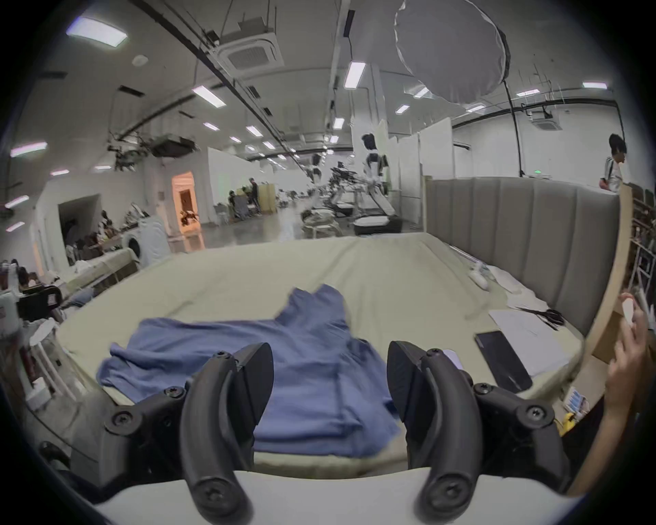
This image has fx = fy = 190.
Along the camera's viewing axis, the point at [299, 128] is 289.5 inches out.
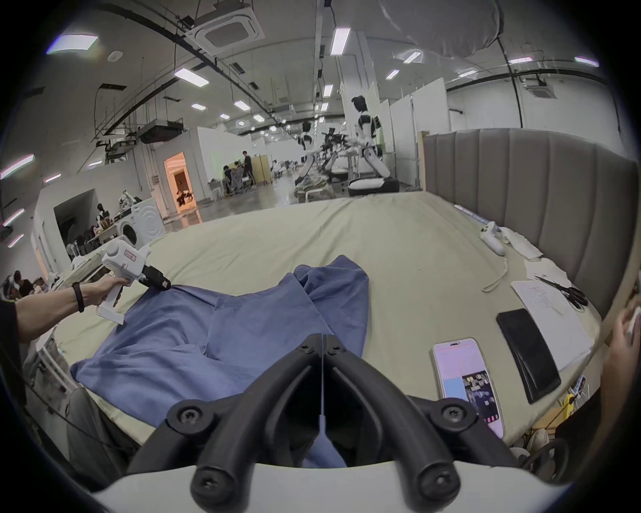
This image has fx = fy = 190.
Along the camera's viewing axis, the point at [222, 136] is 252.7 inches out.
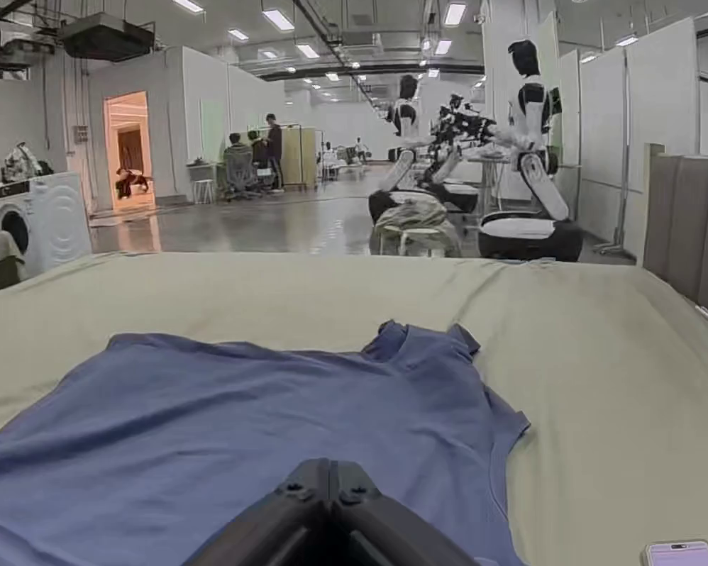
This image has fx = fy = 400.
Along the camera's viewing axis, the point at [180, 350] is 23.1 inches out.
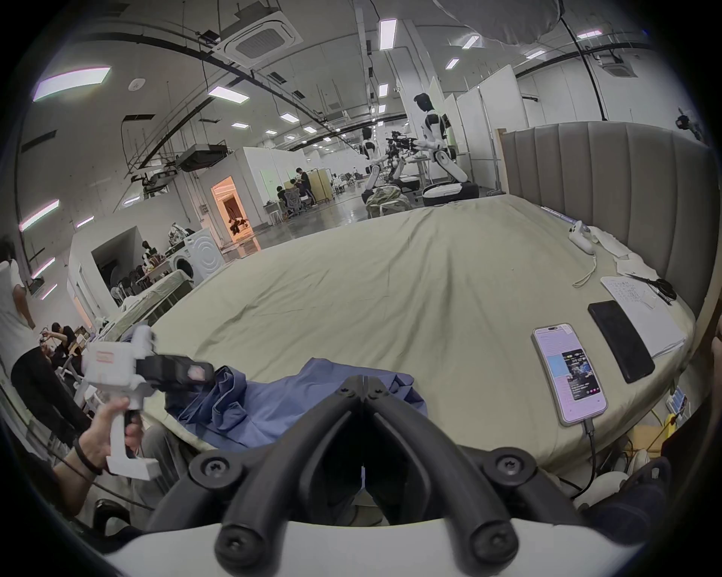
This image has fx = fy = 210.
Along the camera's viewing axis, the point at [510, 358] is 9.2 inches out.
